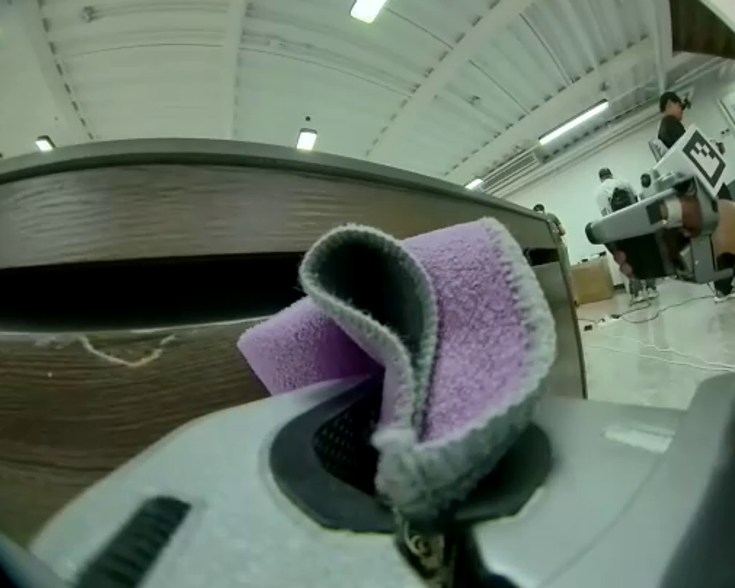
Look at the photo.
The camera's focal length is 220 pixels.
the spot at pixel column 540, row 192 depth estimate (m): 3.33
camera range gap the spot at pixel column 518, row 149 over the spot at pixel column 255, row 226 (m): 2.77
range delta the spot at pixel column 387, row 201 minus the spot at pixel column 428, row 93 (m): -1.59
